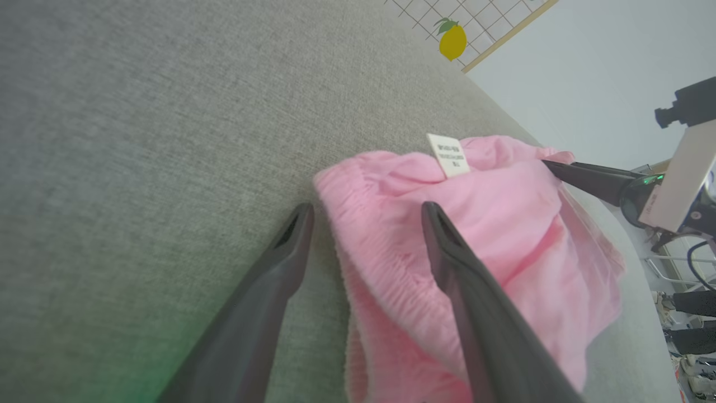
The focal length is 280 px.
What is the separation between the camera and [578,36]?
0.807 metres

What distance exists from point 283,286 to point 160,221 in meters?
0.044

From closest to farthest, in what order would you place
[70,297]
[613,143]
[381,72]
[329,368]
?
[70,297] < [329,368] < [381,72] < [613,143]

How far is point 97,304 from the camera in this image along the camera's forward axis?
69 mm

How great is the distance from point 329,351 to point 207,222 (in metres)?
0.062

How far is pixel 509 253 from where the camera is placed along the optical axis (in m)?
0.154

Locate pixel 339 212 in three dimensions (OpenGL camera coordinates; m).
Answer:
(-0.006, -0.008, -0.100)

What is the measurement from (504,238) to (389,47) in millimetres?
154

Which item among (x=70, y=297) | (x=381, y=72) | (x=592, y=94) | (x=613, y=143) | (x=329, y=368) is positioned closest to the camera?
(x=70, y=297)

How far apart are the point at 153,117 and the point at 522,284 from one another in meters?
0.188

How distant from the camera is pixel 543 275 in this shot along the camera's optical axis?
0.502ft

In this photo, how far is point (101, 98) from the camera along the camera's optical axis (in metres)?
0.084

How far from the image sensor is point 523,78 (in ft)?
3.133

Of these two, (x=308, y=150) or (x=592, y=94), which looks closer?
(x=308, y=150)

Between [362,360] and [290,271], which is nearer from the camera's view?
[290,271]

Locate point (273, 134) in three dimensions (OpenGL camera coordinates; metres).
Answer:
(-0.034, 0.024, -0.115)

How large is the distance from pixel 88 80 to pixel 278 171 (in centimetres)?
6.7

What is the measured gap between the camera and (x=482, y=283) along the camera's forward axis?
0.228 feet

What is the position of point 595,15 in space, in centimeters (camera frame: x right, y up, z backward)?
(69.6, 50.8, -74.9)

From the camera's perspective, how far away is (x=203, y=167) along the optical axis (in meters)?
0.095

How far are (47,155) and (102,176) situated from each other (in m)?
0.014

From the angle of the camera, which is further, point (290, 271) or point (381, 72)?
point (381, 72)

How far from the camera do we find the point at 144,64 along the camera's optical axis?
0.096 meters
